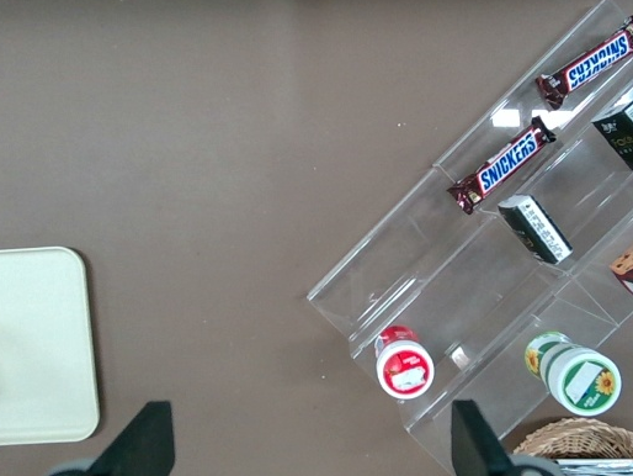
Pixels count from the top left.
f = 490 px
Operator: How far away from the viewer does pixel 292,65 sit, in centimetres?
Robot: 61 centimetres.
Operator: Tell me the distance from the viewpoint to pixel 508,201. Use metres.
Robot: 0.46 metres.
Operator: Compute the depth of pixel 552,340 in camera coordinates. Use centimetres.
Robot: 42 centimetres.
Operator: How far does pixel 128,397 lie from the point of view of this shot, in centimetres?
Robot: 65 centimetres.
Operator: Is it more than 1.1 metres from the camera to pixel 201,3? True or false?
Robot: False.
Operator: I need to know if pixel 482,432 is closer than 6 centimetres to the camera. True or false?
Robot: False.
